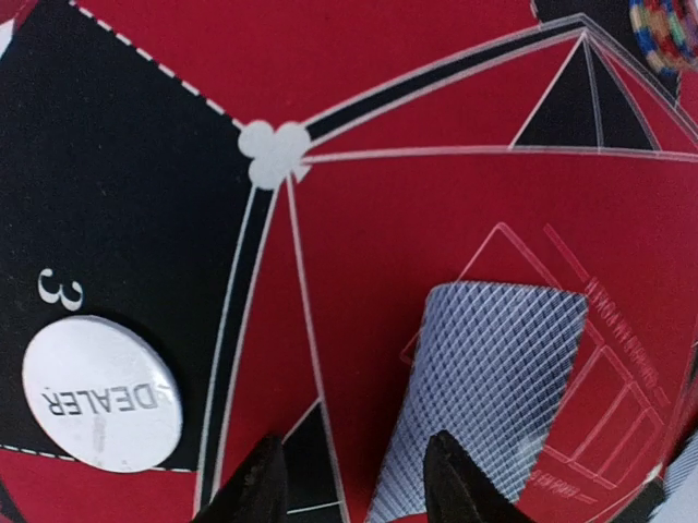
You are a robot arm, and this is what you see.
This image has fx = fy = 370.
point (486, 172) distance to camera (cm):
9
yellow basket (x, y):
Can't see any yellow basket.
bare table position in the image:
Not visible.
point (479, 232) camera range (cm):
9
